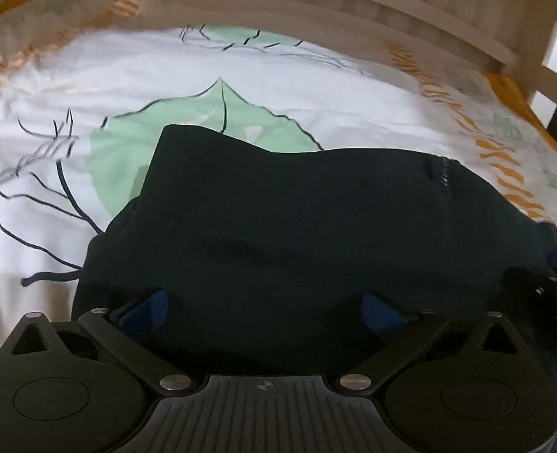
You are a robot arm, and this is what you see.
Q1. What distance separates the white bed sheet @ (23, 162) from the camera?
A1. Around 6.9 in.

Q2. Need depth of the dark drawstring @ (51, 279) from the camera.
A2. Around 4.8 in.

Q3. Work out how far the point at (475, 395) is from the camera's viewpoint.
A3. Around 1.9 in.

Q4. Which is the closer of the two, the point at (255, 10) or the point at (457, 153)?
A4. The point at (457, 153).

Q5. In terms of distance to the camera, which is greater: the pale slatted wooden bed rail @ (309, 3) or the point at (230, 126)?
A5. The pale slatted wooden bed rail @ (309, 3).

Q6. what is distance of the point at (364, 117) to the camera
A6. Around 13.7 in.

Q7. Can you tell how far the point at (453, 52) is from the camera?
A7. Around 31.2 in.

